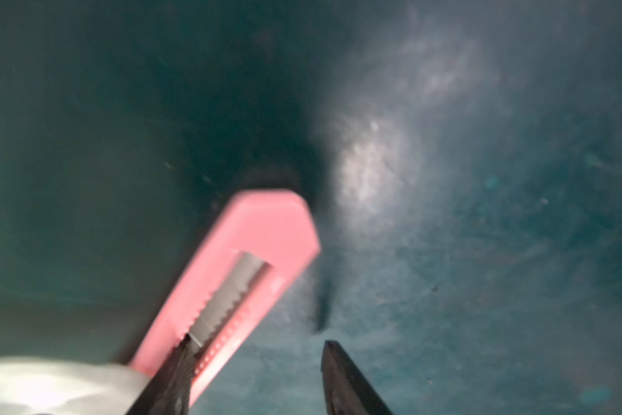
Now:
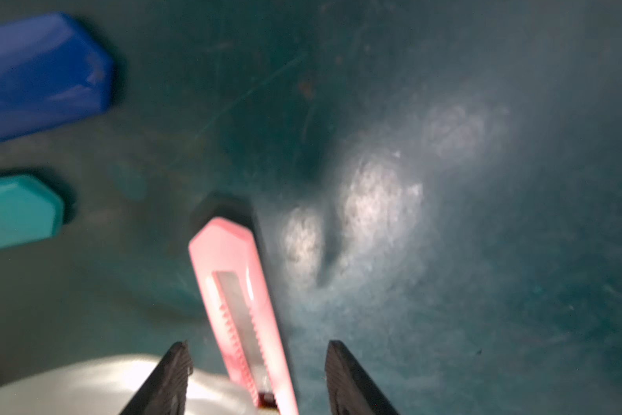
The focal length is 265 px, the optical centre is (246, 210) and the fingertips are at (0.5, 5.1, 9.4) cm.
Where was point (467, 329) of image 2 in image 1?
[410, 260]
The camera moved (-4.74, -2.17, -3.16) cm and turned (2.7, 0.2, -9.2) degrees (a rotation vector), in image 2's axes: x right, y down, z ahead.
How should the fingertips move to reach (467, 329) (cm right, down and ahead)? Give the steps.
Match in image 1: (410, 260)
Lens distortion: small
Corrected for the turn = (410, 260) rotated by (-2.7, -0.2, 9.2) degrees = (400, 299)
Shift in x = 400 - 467 = -67 px
Pixels from centre = 400 - 246 = 154 px
Depth = (focal length × move right - pixels from centre × move ahead) / shift = (265 × (-4.74) - 154 × (-3.16)) / (-67) = (-1256.1 - (-486.64)) / (-67) = -769.46 / (-67) = 11.5 cm
Right of the camera ≈ 9.6 cm
Down from the camera ≈ 4.8 cm
From the fingertips = (right, down, depth) - fingertips = (9.6, 4.8, 11.5) - (0.5, 5.1, 9.4) = (9.1, -0.3, 2.1) cm
Between the fingers? no
